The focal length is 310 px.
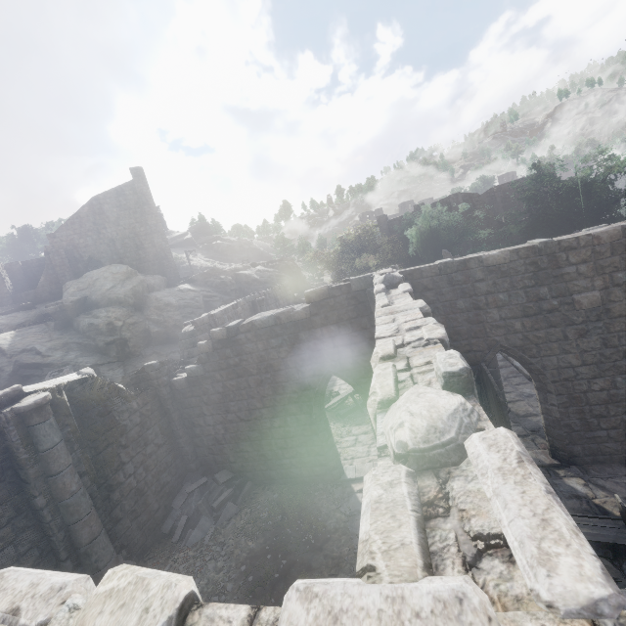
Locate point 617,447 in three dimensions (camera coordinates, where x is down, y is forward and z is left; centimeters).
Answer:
(394, 917, -893)

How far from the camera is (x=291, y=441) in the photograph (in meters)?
11.5

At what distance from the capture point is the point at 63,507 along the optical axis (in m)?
7.74

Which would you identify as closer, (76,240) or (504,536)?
(504,536)

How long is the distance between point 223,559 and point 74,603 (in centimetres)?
1005

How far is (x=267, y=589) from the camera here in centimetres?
807

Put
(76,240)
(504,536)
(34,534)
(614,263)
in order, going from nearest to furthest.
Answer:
(504,536) → (34,534) → (614,263) → (76,240)

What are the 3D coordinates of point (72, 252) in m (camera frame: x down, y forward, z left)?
(-6.06, 31.55, 24.20)

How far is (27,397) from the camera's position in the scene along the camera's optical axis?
7793 mm

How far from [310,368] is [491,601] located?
9.97 m

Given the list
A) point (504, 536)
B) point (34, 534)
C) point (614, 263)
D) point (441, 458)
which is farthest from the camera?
point (614, 263)

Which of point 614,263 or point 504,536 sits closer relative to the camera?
point 504,536

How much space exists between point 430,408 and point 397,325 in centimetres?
227

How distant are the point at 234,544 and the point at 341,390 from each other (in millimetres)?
10714

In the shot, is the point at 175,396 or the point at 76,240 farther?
the point at 76,240

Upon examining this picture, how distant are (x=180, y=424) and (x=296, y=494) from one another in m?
5.18

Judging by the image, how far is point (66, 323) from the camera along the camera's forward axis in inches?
1040

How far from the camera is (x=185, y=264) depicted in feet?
186

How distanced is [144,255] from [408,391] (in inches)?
1488

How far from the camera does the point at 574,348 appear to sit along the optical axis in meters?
8.84

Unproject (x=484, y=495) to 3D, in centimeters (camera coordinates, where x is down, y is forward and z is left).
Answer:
(71, 123, -67)

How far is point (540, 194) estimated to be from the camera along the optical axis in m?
27.6

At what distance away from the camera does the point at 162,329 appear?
27.5 metres
